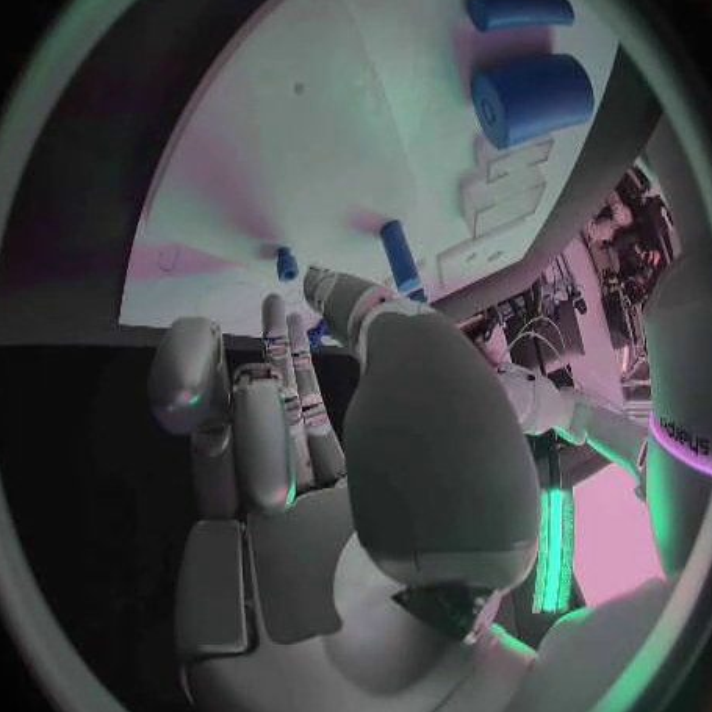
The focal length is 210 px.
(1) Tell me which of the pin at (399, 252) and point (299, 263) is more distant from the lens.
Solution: Point (299, 263) is the more distant one.
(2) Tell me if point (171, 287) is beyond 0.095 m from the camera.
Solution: Yes.
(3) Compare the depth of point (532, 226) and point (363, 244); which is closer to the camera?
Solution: Point (363, 244).
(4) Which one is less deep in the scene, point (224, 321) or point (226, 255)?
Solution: It's point (226, 255).
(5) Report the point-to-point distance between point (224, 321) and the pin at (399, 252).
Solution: That's roughly 0.180 m.
